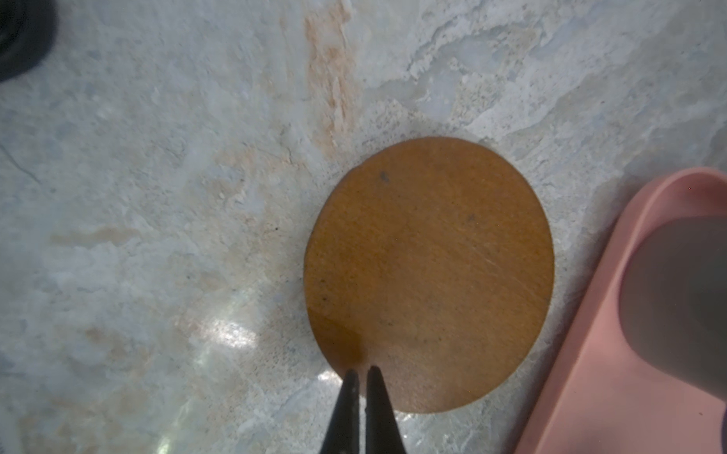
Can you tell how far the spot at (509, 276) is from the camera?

around 11.1cm

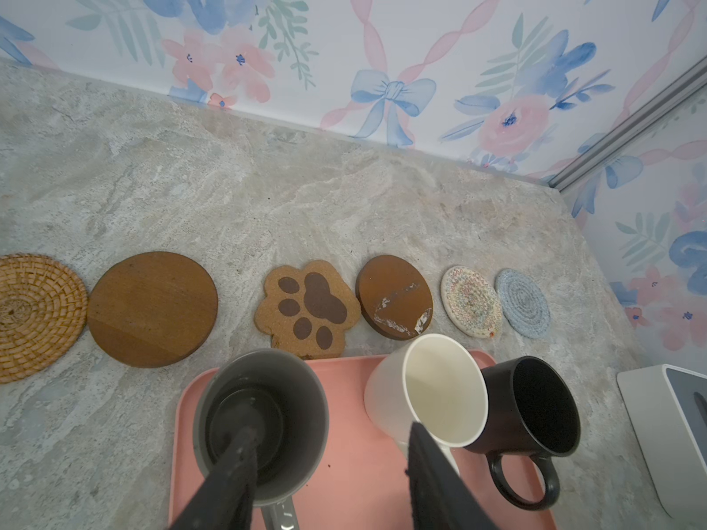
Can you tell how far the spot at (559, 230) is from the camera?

around 61.8cm

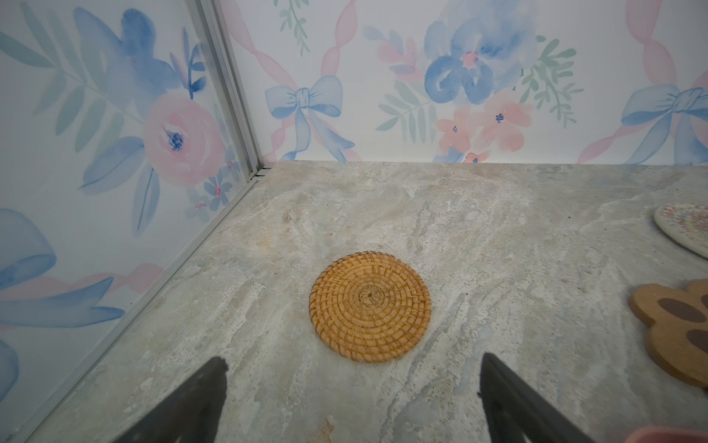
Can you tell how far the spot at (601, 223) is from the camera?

around 27.5cm

